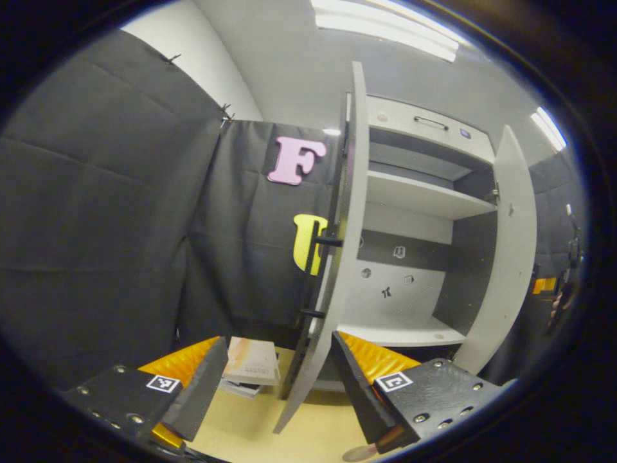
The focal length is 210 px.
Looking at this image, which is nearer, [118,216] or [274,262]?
[118,216]

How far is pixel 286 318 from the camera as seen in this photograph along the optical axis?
907 mm

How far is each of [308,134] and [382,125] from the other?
2.369 ft

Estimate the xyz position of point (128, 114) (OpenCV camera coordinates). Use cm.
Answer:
(-62.7, -51.2, 40.7)

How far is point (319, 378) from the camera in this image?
46.3cm

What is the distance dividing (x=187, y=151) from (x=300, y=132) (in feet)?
2.127

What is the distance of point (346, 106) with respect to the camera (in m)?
0.486

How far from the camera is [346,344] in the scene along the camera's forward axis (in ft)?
0.392

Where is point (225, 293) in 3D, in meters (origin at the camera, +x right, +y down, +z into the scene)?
(-0.392, 0.345, 0.896)

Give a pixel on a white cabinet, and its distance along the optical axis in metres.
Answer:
(421, 193), 0.516 metres

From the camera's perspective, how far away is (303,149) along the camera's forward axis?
107.6 cm

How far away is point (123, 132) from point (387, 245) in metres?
1.072

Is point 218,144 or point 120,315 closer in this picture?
point 120,315

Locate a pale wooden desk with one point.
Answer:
(260, 431)

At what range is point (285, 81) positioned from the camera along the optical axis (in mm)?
1680

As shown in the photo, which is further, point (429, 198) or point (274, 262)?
point (274, 262)

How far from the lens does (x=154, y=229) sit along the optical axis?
2.184ft

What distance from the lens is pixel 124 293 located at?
0.504 m

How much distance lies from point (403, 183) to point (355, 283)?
416 mm
